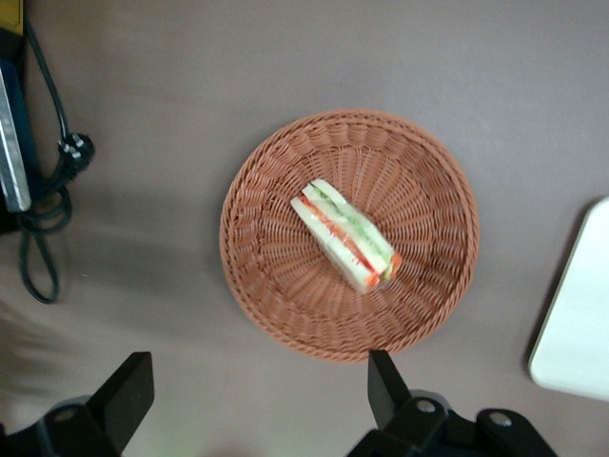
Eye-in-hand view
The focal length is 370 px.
Query: round reddish-brown basket visible? Format: JSON
Result: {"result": true}
Query: Find the sandwich. Give the pixel, then the depth in cm. Format: JSON
Result: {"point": [345, 235], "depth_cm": 37.3}
Query: More than 23 cm between the camera and the spot at pixel column 42, row 323? Format: JSON
Result: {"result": true}
